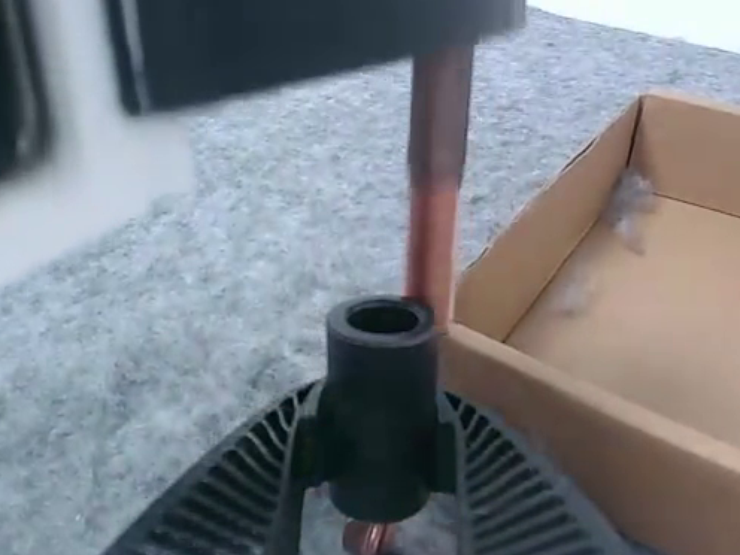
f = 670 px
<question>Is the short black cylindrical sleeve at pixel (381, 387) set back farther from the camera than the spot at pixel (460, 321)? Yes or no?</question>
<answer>no</answer>
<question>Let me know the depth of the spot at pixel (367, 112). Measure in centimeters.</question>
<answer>34.3 centimeters</answer>
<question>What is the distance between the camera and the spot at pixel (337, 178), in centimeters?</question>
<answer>29.3 centimeters</answer>
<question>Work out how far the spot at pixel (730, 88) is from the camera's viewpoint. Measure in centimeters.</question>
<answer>34.5 centimeters</answer>
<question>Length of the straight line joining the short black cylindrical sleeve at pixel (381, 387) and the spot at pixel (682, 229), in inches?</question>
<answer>7.1 inches</answer>
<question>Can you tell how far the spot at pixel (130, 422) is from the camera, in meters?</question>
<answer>0.195 meters</answer>
